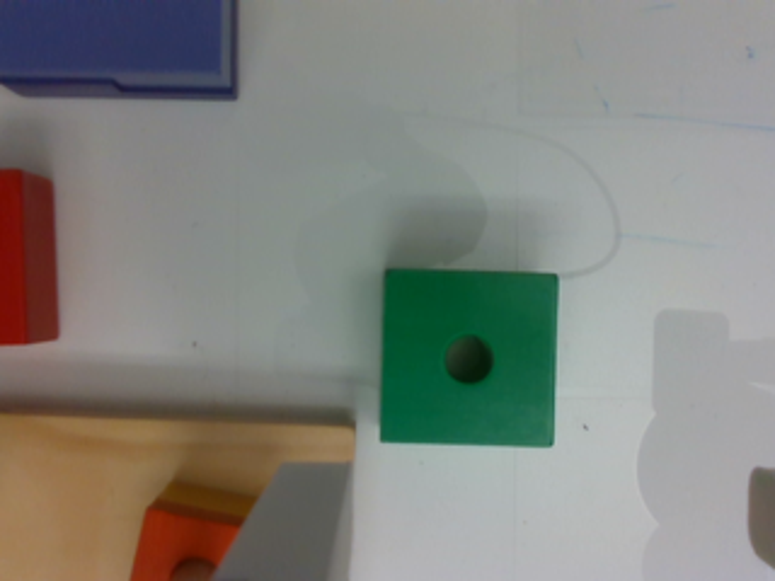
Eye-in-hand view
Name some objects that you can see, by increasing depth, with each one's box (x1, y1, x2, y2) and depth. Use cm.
1. red block: [131, 506, 240, 581]; 23.0 cm
2. orange block: [131, 484, 254, 581]; 23.0 cm
3. blue box: [0, 0, 237, 99]; 25.2 cm
4. red block: [0, 169, 58, 346]; 25.6 cm
5. wooden tray: [0, 414, 354, 581]; 26.2 cm
6. green block: [380, 271, 559, 448]; 26.9 cm

